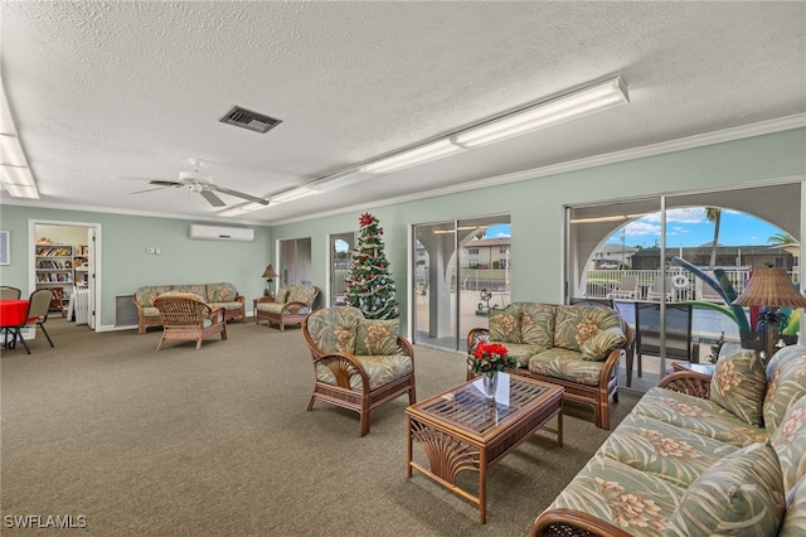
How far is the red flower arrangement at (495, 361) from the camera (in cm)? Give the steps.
Edges: (467, 359), (516, 359)
Physical size ≈ 33.4 cm
Size in the image = 516 - 467 = 49 px
Focal length ≈ 350 px
Depth = focal length * physical size / size in the image = 350 * 33.4 / 49 = 238.6 cm
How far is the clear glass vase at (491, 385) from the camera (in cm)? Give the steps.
Edges: (494, 371), (489, 399)
Physical size ≈ 19.3 cm
Size in the image = sqrt((494 - 489)^2 + (399 - 371)^2) = 28 px
Depth = focal length * physical size / size in the image = 350 * 19.3 / 28 = 241.2 cm
